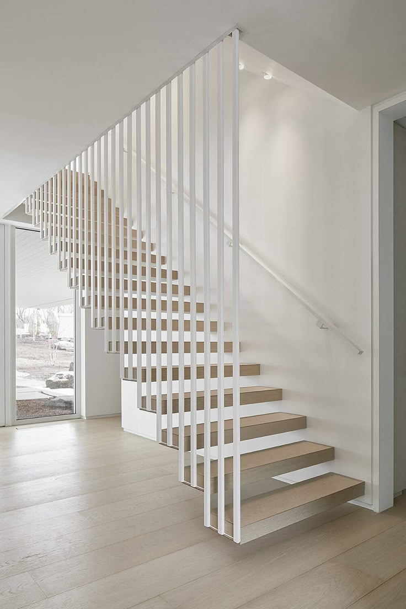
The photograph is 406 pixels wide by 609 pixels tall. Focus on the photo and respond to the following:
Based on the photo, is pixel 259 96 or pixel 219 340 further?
pixel 259 96

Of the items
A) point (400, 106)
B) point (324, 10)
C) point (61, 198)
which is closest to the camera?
point (324, 10)

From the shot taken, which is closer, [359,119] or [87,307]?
[359,119]

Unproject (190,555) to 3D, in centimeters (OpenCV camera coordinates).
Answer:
(-6, 124, 232)

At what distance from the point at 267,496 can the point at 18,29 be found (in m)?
2.78

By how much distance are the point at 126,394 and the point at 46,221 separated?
210 cm

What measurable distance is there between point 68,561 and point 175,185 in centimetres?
372

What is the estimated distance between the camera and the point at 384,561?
2.27 m

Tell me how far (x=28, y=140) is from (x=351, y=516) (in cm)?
350

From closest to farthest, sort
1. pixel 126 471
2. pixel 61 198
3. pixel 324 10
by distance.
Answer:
pixel 324 10 < pixel 126 471 < pixel 61 198

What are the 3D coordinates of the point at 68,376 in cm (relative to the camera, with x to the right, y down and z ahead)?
(-182, 97, 633)

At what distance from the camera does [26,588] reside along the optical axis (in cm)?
202

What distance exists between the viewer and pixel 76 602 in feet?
6.28

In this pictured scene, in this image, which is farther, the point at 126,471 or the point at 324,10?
the point at 126,471

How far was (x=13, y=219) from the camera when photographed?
5.71 meters

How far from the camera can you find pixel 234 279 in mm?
2346

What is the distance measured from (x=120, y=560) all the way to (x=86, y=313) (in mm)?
4264

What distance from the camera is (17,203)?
5.15 metres

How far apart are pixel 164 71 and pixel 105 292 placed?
5.27 ft

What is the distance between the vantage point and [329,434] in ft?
10.7

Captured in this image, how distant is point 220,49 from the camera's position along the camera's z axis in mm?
2424

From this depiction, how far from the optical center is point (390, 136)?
10.1 ft

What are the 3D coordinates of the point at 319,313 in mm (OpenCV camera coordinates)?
(834, 61, 3348)
